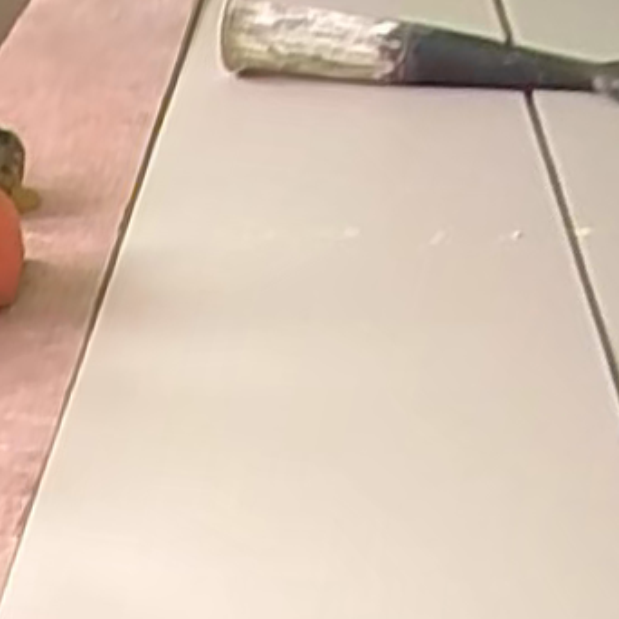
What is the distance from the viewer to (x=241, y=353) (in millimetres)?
364

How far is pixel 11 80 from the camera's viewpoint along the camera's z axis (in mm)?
587

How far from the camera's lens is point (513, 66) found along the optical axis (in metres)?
0.509

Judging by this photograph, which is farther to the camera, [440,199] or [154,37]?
[154,37]

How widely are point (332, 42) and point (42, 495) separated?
11.16 inches

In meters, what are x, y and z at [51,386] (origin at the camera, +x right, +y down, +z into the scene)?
(-0.074, 0.022, 0.351)

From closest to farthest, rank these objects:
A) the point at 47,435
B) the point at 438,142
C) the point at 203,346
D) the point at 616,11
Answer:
1. the point at 47,435
2. the point at 203,346
3. the point at 438,142
4. the point at 616,11

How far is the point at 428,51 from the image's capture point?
1.694ft

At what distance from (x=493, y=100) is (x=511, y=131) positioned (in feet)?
0.130

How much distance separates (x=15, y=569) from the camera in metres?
0.284

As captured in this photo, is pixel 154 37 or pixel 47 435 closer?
pixel 47 435

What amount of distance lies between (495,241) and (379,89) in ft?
0.483

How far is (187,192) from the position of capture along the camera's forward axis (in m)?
0.457

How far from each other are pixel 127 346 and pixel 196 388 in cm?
2.7

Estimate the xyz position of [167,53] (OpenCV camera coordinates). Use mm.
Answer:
(-67, -121, 591)

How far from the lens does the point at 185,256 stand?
411 mm

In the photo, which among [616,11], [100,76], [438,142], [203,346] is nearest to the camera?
[203,346]

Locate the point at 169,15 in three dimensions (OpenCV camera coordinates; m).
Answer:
(-0.074, -0.154, 0.658)

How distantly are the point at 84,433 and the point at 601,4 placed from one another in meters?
0.459

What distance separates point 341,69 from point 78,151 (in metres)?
0.121

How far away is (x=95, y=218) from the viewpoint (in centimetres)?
43.9

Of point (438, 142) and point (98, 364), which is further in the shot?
point (438, 142)

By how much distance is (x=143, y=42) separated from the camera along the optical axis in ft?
2.007
